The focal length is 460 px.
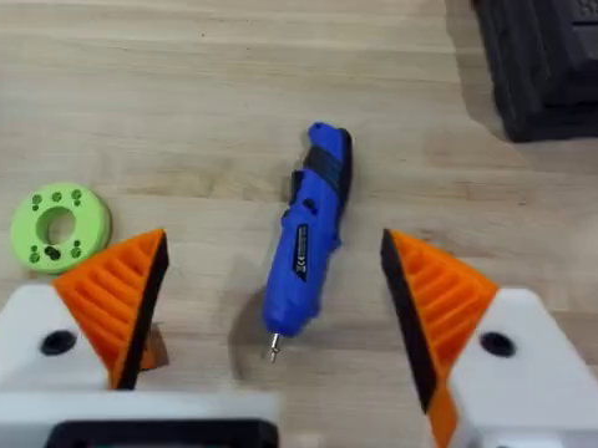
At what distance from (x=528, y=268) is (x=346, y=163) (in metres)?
0.20

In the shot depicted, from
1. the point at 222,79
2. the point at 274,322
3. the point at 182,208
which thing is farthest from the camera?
the point at 222,79

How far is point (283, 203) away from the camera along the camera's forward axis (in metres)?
0.45

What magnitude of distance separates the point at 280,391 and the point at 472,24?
444 mm

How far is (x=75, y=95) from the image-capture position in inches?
18.80

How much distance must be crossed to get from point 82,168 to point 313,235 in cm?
24.9

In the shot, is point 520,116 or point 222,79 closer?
point 520,116

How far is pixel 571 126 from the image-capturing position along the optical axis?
45.6 centimetres

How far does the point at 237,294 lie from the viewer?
42.8cm

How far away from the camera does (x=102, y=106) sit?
47.5 centimetres

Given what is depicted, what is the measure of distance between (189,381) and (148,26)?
386 millimetres

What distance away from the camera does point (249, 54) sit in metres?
0.50

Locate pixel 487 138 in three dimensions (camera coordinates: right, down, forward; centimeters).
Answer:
(19.4, -8.9, 48.3)

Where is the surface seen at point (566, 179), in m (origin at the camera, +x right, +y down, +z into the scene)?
(0.268, -0.045, 0.473)

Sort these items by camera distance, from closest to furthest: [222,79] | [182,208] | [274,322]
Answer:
[274,322] < [182,208] < [222,79]

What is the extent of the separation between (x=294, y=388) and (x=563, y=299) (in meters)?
0.26

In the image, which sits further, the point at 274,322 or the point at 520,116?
the point at 520,116

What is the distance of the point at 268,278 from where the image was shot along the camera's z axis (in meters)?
0.41

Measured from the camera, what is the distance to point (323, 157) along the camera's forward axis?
431mm

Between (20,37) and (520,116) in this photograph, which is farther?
(20,37)

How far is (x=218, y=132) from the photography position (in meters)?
0.47

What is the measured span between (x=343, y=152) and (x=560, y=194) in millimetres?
224

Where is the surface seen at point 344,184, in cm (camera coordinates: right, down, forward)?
(4.2, -3.7, 43.1)
